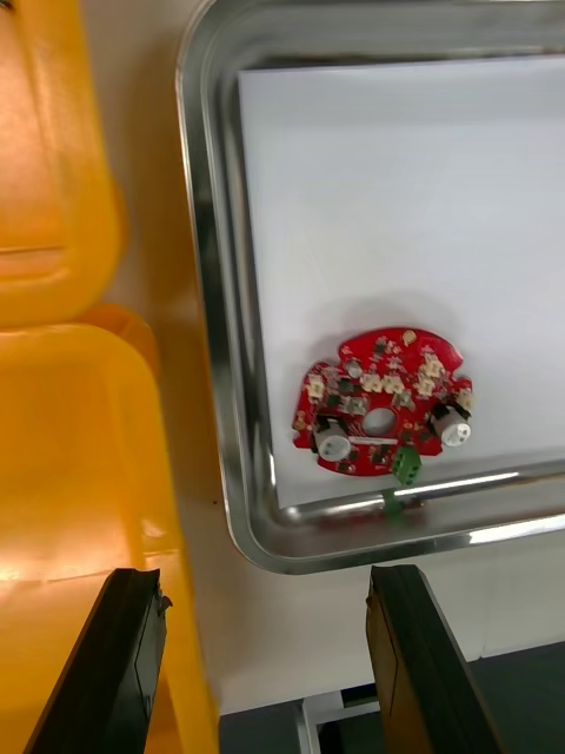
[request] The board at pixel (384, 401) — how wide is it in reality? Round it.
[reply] roughly 9cm
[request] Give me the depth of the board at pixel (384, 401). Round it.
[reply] roughly 23cm
